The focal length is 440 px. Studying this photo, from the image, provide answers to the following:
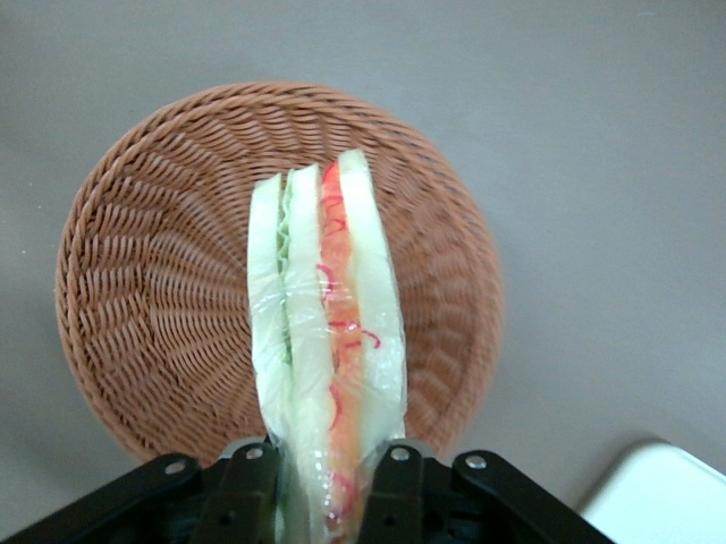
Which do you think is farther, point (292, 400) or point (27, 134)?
point (27, 134)

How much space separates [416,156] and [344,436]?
0.19 meters

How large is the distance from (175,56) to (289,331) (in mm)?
273

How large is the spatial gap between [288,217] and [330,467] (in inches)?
3.38

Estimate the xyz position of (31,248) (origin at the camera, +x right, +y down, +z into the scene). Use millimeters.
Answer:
(-260, -23, 339)

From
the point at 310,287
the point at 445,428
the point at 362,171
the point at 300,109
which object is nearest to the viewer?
the point at 310,287

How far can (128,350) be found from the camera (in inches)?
12.72

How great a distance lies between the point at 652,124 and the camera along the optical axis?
31.3 cm

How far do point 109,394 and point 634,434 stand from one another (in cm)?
40.4

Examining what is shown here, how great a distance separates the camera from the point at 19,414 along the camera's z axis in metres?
0.36

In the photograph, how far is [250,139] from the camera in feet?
0.97

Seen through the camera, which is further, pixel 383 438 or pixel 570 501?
pixel 570 501

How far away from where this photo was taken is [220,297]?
12.94 inches

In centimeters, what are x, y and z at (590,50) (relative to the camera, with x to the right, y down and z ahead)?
(15.7, -15.9, 30.5)

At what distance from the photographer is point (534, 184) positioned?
32.2cm

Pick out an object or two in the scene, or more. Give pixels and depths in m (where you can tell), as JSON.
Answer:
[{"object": "reddish-brown wicker basket", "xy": [146, 283], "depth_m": 0.329}, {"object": "clear-wrapped sandwich", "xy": [329, 329]}, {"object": "cream tray", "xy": [665, 499], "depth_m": 0.362}]

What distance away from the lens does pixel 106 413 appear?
0.30 m

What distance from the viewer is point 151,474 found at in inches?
4.17
